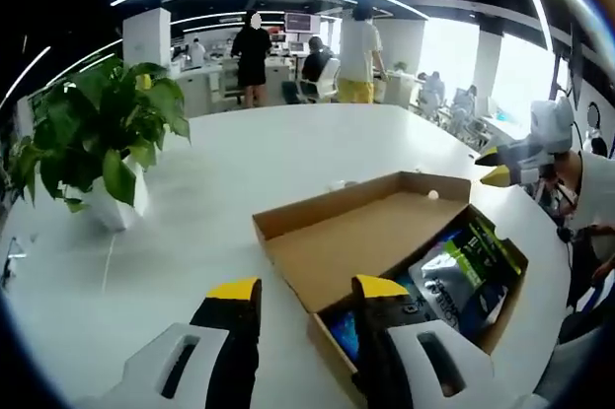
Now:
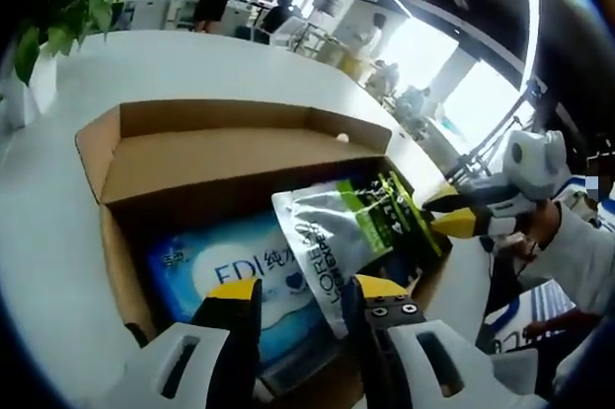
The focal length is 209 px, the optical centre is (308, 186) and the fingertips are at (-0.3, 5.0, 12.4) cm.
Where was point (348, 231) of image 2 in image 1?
[457, 277]
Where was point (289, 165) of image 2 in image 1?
[413, 246]
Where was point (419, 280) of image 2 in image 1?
[505, 296]
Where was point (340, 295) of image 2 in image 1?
[456, 320]
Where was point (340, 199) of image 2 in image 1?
[447, 255]
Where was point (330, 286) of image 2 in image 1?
[450, 316]
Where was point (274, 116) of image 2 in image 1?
[375, 190]
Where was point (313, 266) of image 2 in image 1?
[440, 306]
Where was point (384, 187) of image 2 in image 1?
[474, 234]
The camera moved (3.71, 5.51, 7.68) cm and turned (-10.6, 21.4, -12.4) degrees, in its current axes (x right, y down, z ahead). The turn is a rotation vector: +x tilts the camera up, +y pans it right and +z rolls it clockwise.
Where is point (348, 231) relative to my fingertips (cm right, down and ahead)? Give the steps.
Same point in image 1: (457, 277)
Lens distortion: too large to triangulate
Depth by eye ~ 16.3 cm
Right of the camera = (x - centre x) * depth / focal length = (348 - 308) * 16.3 / 209 = 3.1 cm
Down from the camera = (y - centre y) * depth / focal length = (231 - 186) * 16.3 / 209 = 3.5 cm
From the fingertips = (right, down, depth) - fingertips = (3.1, 3.5, 16.3) - (-0.3, 5.0, 12.4) = (3.4, -1.5, 3.9) cm
Is that point where the fingertips would close? no
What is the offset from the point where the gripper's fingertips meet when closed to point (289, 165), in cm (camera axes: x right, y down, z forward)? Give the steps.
Same point in image 1: (413, 246)
Lens distortion: too large to triangulate
Depth by eye ~ 15.9 cm
Right of the camera = (x - centre x) * depth / focal length = (289 - 308) * 15.9 / 209 = -1.4 cm
Down from the camera = (y - centre y) * depth / focal length = (165 - 186) * 15.9 / 209 = -1.6 cm
From the fingertips = (right, down, depth) - fingertips = (-1.4, -1.6, 15.9) - (-0.3, 5.0, 12.4) = (-1.1, -6.6, 3.5) cm
Is that point where the fingertips would close? no
